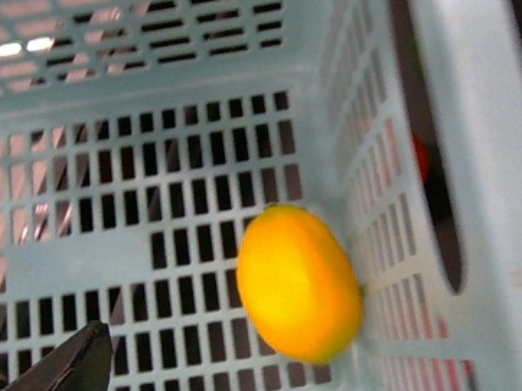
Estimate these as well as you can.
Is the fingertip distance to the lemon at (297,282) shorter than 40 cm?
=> Yes.
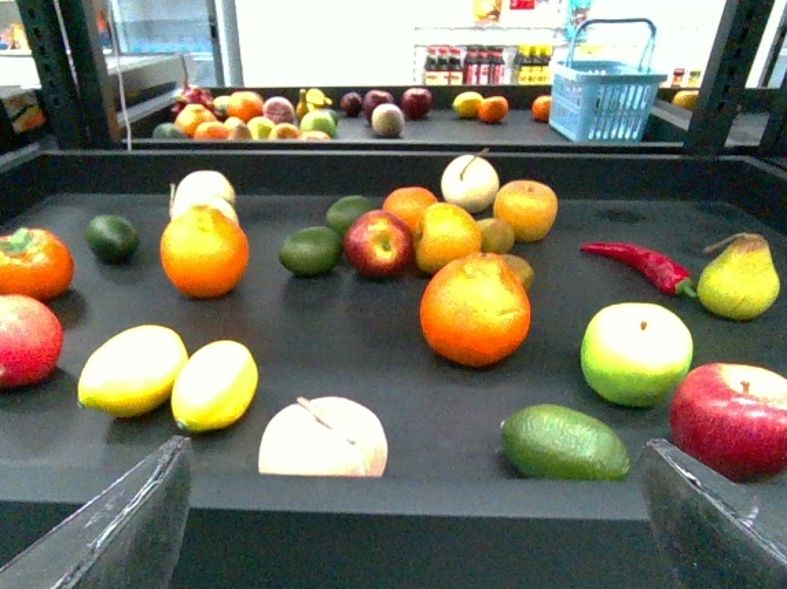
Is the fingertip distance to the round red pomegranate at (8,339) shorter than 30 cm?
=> No.
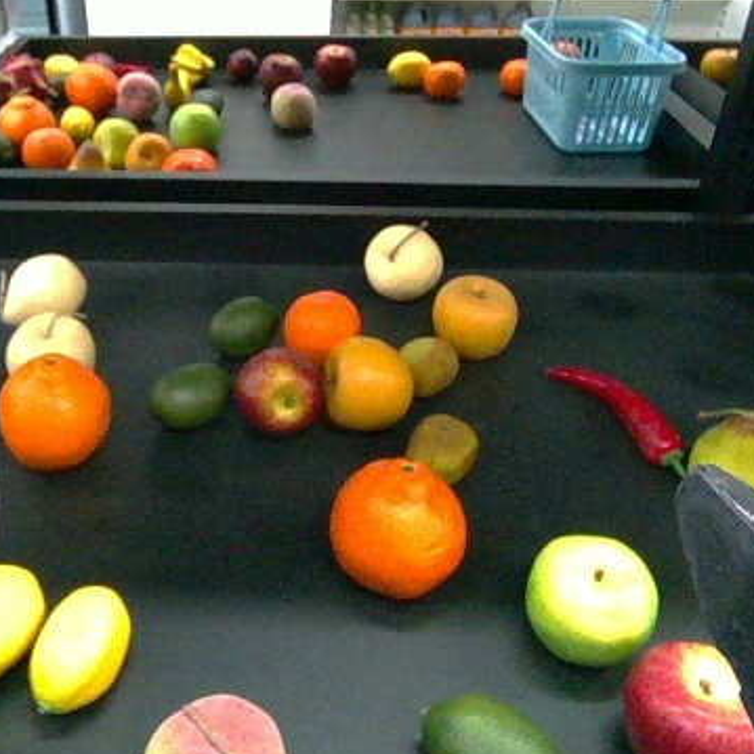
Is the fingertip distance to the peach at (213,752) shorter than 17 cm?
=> No.
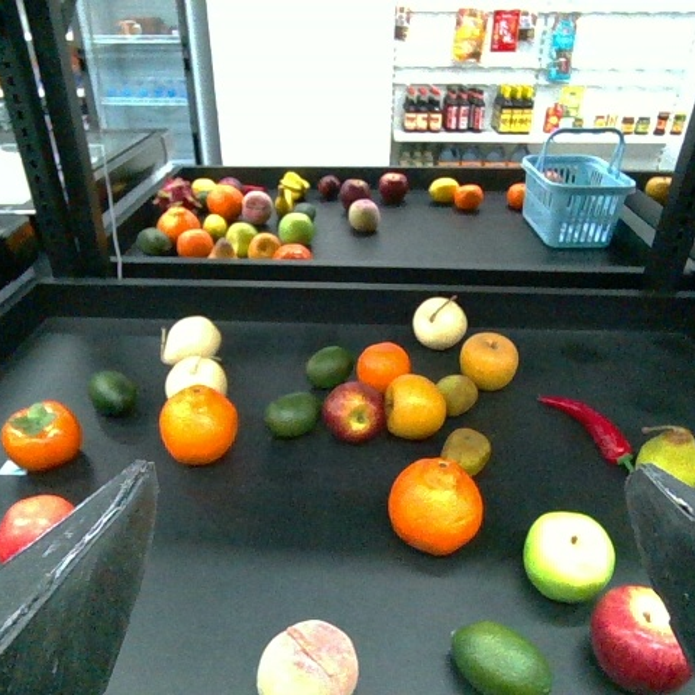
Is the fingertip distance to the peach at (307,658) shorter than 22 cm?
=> No.
